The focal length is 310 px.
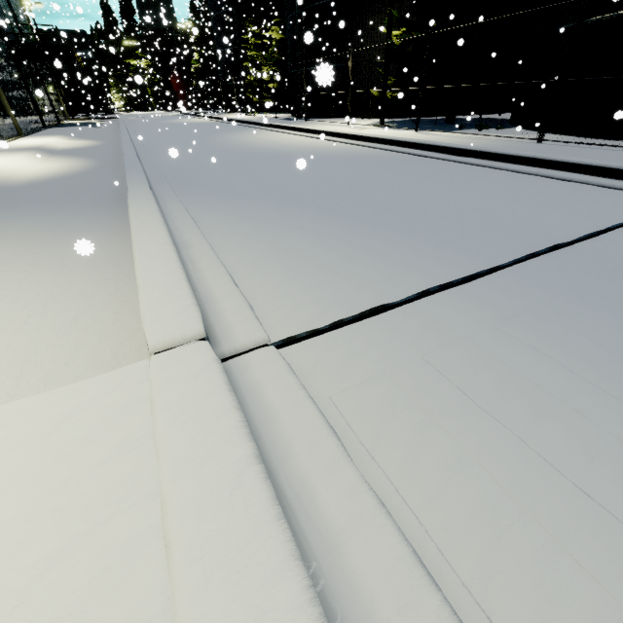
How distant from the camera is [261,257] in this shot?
3.45m

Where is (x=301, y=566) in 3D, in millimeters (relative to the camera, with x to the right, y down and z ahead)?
(-31, 771, 943)

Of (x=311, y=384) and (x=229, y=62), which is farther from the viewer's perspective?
(x=229, y=62)

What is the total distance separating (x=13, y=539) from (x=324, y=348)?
5.39 ft

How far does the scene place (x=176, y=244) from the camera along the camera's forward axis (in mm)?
3604

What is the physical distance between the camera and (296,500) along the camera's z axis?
1282mm

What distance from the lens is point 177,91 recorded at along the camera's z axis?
199ft

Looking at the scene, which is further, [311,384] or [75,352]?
[75,352]

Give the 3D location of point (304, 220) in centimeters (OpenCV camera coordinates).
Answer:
(-10, -129, 441)

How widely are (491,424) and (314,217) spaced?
11.8ft

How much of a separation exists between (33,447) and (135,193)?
4575 millimetres

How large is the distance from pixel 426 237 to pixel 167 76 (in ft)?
252

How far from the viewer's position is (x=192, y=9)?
3994cm

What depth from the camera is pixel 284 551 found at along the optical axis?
3.14ft

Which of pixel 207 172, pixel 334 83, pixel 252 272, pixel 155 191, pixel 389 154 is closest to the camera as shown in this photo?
pixel 252 272

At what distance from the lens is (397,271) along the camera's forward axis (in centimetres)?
308

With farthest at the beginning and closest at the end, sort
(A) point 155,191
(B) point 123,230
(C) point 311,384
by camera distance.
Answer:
1. (A) point 155,191
2. (B) point 123,230
3. (C) point 311,384

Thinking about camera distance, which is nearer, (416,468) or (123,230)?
(416,468)

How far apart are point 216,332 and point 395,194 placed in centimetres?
440

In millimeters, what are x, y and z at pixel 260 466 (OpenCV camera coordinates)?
(-198, 601, 1205)

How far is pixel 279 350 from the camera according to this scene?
7.08 ft

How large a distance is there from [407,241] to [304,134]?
41.0 ft

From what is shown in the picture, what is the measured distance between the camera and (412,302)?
9.06ft
